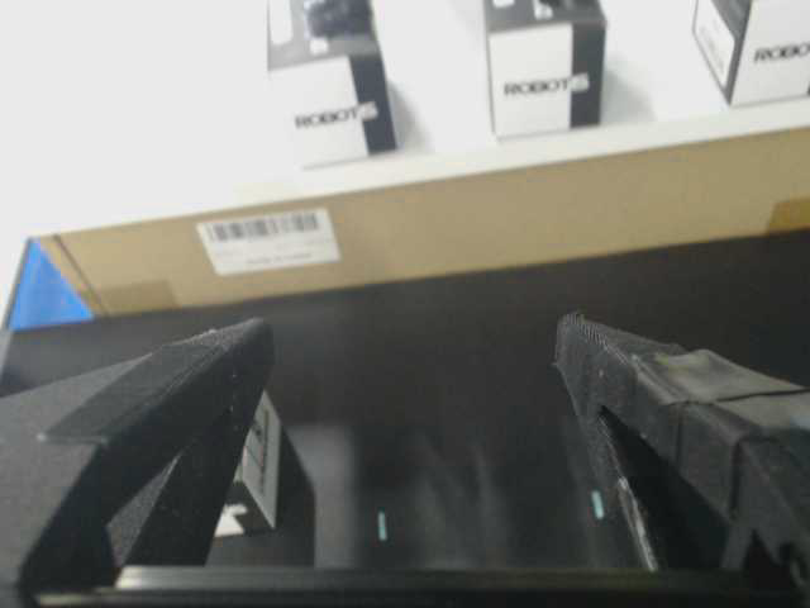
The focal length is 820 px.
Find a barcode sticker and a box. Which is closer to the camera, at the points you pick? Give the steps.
Barcode sticker: at (291, 240), depth ≈ 43.3 cm
Box: at (544, 44), depth ≈ 33.1 cm
Comparison: 33.1 < 43.3
Closer: box
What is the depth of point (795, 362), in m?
0.40
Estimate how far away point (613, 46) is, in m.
0.40
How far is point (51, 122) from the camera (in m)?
0.43
